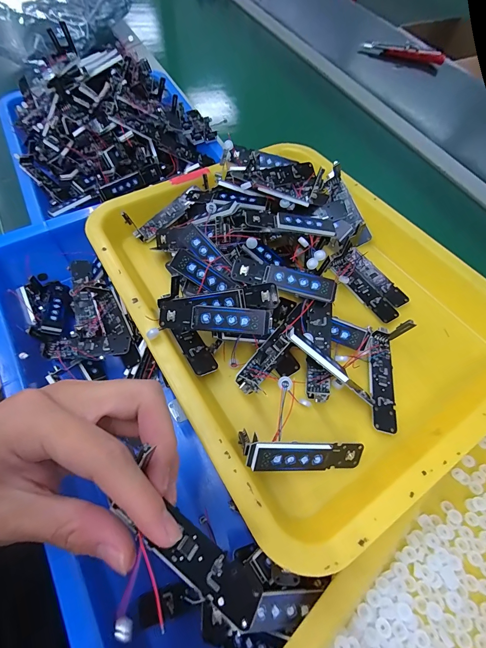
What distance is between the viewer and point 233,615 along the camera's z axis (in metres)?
0.126

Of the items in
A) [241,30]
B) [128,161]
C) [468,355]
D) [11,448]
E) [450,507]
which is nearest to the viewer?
[11,448]

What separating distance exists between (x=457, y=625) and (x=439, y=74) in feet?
3.205

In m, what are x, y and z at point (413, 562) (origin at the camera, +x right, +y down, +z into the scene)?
(0.113, 0.159, 0.206)

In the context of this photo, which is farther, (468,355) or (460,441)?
(468,355)

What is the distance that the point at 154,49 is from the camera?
4.777 feet

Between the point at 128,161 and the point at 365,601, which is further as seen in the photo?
the point at 128,161

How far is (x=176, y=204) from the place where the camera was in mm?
312

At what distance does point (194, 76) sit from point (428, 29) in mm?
1523

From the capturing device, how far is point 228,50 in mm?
1302

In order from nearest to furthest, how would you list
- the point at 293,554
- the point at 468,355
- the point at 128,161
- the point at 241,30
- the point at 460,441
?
the point at 293,554
the point at 460,441
the point at 468,355
the point at 128,161
the point at 241,30

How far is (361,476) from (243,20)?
151.9 centimetres

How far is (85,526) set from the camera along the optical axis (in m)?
0.128

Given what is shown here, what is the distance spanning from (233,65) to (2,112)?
1.253 meters

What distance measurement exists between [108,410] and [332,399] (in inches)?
6.01

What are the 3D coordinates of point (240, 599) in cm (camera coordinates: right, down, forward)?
(-0.1, 11.7, 13.1)

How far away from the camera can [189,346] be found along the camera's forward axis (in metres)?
0.238

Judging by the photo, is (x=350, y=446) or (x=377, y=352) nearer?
(x=350, y=446)

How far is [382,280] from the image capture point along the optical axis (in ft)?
0.935

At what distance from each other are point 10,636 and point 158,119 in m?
0.538

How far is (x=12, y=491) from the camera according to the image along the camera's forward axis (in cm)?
13.0

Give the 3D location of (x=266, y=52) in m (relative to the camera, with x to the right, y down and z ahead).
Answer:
(0.094, -1.093, 1.249)

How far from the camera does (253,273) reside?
23.5cm
